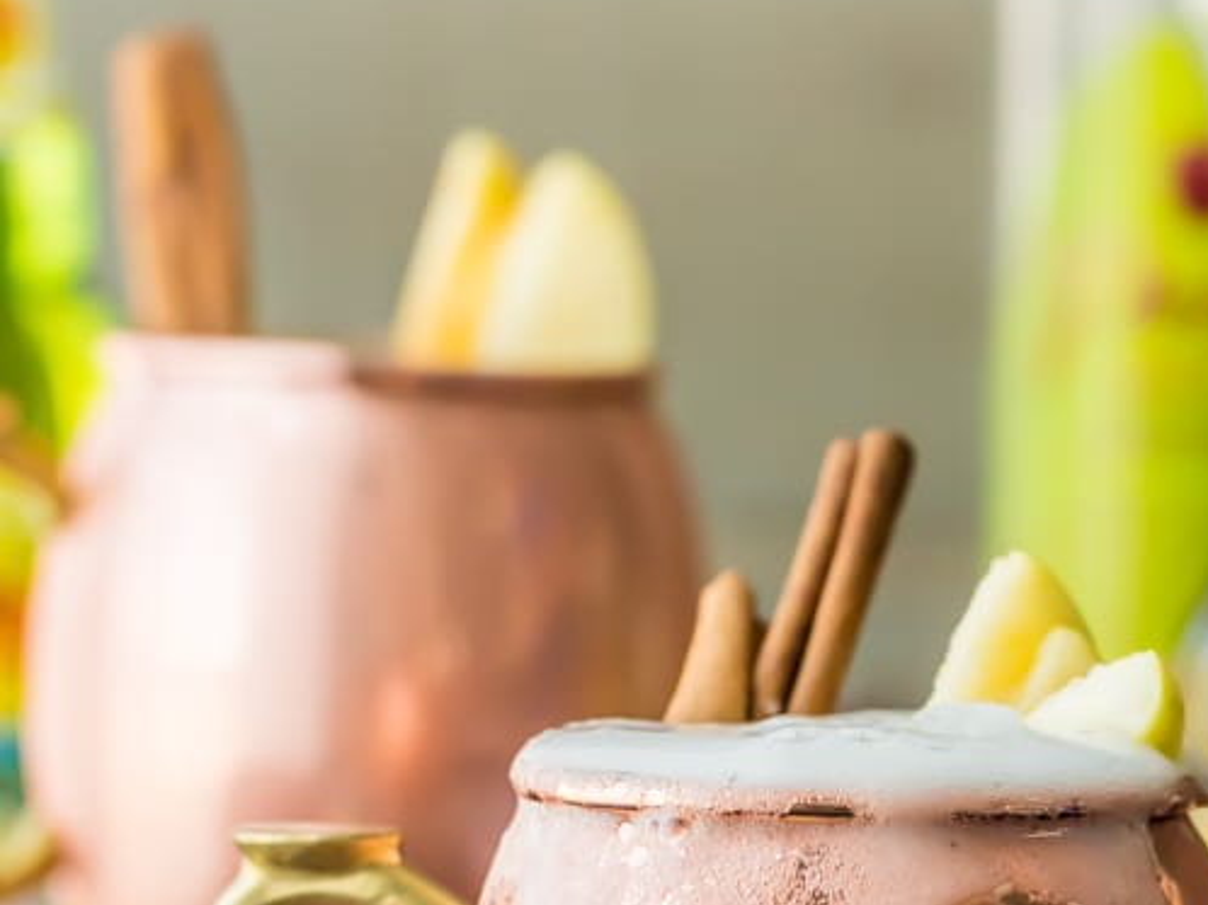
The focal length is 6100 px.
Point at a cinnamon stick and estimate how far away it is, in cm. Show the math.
Pixel: (178, 188)
Endpoints: (158, 32), (197, 333)
Apparent span = √((197 - 158)² + (333 - 32)²) = 304 px
Actual span ≈ 4.4 cm
Depth = focal length × actual span / apparent span = 6100 × 4.4 / 304 = 88.3 cm
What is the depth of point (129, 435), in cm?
87.4
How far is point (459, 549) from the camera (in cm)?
85.0
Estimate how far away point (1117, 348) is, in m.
1.204
